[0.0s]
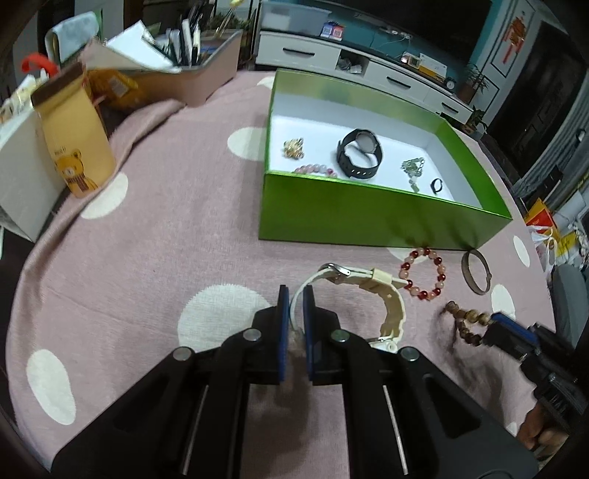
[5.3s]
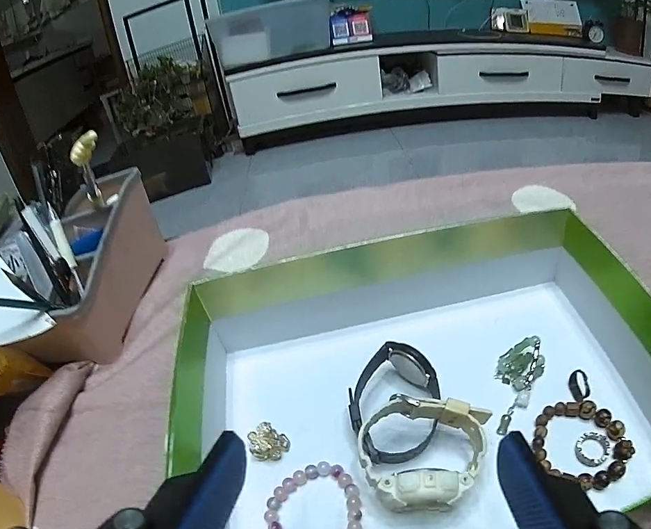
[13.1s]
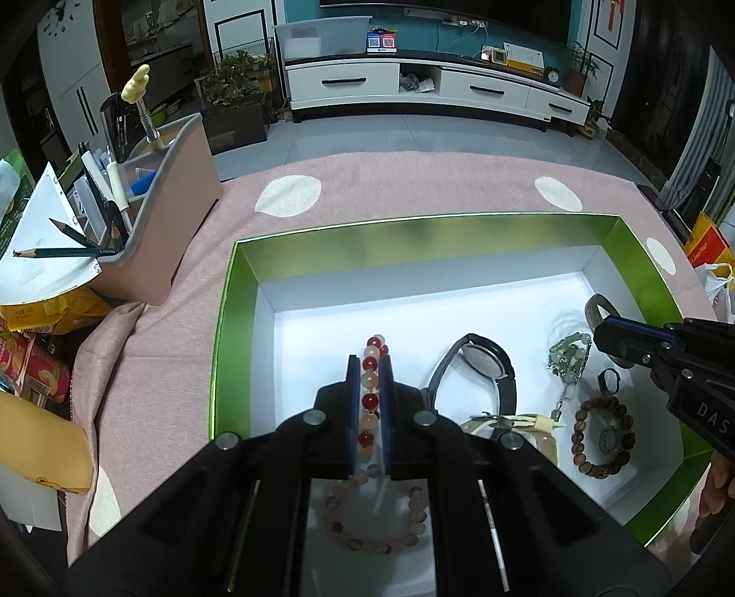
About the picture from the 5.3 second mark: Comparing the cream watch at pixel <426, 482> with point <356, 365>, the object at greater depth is point <356, 365>.
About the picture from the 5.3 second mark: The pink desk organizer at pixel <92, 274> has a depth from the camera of 0.316 m.
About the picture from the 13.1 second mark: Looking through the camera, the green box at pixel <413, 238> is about 0.149 m away.
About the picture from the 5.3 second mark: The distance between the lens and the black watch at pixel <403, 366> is 0.258 m.
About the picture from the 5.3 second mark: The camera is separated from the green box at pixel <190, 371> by 0.232 m.
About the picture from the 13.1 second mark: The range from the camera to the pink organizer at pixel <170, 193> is 0.191 m.
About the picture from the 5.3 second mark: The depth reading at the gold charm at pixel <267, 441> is 0.237 m.
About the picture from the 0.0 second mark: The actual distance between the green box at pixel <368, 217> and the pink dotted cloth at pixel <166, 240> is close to 0.160 m.
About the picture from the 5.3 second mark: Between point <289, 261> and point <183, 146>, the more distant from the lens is point <183, 146>.
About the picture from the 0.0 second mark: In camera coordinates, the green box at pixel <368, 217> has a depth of 0.159 m.
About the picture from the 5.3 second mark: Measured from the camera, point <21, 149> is 2.020 m away.
